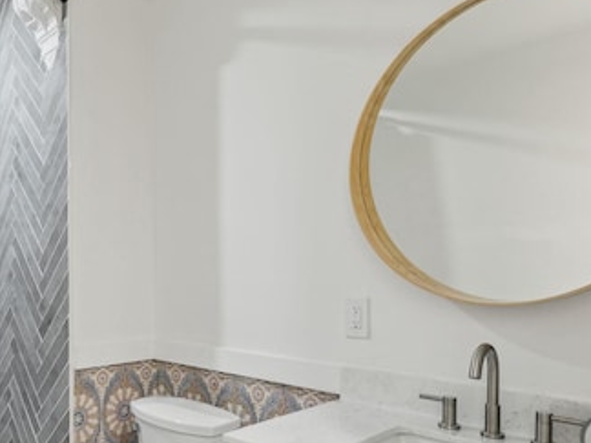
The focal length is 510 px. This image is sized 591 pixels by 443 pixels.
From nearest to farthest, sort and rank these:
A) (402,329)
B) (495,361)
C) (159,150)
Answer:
(495,361) < (402,329) < (159,150)

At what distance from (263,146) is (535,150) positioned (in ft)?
2.74

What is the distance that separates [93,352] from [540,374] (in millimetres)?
1466

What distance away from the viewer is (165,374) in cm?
206

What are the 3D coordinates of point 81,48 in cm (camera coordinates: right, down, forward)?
(-85, -68, 199)

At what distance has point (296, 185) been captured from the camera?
5.78 ft

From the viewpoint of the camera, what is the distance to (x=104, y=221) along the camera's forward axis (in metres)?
1.99

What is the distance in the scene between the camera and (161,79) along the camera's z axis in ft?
7.30

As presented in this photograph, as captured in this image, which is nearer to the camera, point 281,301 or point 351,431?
point 351,431

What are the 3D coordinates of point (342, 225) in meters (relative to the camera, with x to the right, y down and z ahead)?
(0.13, 0.02, 1.65)

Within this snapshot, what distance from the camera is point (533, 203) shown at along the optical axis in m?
1.37

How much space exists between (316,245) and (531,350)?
0.66m

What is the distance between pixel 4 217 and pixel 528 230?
2.07 m

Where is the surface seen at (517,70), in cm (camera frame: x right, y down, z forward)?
(52, -35, 142)

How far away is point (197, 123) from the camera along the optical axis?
6.75ft

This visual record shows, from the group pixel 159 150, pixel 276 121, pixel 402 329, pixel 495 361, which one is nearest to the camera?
pixel 495 361

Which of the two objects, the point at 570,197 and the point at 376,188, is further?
the point at 376,188

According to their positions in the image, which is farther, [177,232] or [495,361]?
[177,232]

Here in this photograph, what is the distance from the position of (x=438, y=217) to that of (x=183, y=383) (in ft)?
3.86

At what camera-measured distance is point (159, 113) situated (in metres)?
2.22

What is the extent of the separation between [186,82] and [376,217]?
1.03 meters

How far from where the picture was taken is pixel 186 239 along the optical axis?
2.05m

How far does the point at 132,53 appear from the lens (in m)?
2.20
